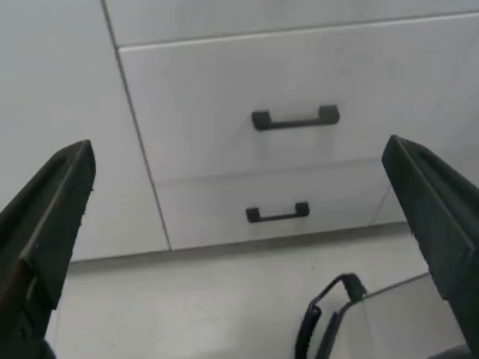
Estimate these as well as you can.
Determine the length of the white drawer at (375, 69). 38.4 cm
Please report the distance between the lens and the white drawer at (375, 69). 45.2 cm
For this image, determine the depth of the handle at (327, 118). 48.9 cm
